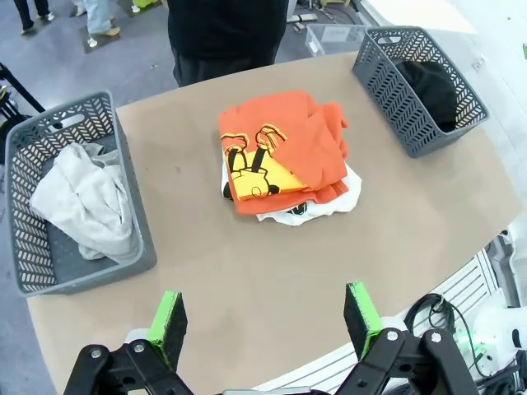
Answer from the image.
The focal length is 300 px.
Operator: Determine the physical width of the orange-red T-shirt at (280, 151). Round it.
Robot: About 21 centimetres.
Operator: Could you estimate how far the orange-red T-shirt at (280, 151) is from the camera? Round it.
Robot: About 47 centimetres.
